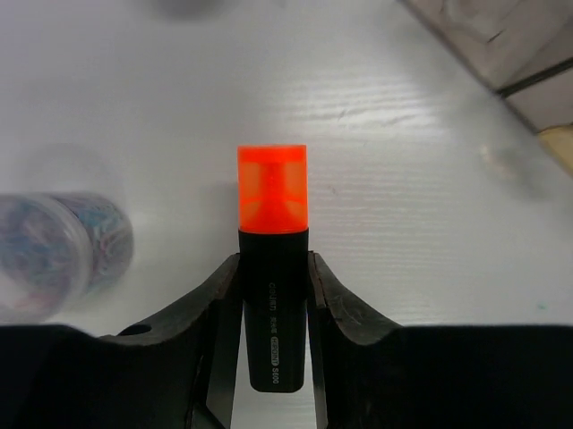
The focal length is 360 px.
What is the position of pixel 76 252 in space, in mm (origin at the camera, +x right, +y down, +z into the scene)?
(-95, 16, 157)

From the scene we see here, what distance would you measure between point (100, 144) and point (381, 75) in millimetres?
167

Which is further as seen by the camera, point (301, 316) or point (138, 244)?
point (138, 244)

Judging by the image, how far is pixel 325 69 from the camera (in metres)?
0.20

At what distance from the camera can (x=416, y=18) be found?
0.20m

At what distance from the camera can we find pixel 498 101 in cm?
19.8

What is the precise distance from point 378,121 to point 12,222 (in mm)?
189

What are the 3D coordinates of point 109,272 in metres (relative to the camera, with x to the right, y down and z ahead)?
(-0.095, 0.029, 0.188)

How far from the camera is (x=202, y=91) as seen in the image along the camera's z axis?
20.2cm

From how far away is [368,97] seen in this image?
203mm

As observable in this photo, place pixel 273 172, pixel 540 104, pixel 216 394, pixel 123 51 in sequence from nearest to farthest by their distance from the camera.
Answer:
pixel 216 394, pixel 273 172, pixel 540 104, pixel 123 51

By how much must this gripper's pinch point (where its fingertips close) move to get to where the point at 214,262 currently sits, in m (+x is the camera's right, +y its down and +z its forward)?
(-0.038, 0.007, 0.060)

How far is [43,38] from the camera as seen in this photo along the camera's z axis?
199 millimetres

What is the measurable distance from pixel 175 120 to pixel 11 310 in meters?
0.12

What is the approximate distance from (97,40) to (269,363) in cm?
19.8

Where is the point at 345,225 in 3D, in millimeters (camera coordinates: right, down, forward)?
(33, 5, 208)

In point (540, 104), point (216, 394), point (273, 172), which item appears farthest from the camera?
point (540, 104)

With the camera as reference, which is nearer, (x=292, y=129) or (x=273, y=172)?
(x=273, y=172)

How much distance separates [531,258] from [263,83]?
190mm

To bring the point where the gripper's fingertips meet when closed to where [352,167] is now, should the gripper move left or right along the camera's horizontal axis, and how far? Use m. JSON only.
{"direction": "right", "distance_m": 0.042}

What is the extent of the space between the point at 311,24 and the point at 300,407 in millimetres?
227

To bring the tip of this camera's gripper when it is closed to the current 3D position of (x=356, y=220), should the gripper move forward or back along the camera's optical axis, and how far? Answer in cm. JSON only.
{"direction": "forward", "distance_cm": 5.9}

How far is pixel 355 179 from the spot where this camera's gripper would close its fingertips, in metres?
0.08

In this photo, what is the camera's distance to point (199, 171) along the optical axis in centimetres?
20.5

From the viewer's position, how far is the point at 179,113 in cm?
20.3

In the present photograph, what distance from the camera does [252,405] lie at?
215mm

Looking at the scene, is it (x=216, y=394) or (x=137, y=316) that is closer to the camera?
(x=216, y=394)
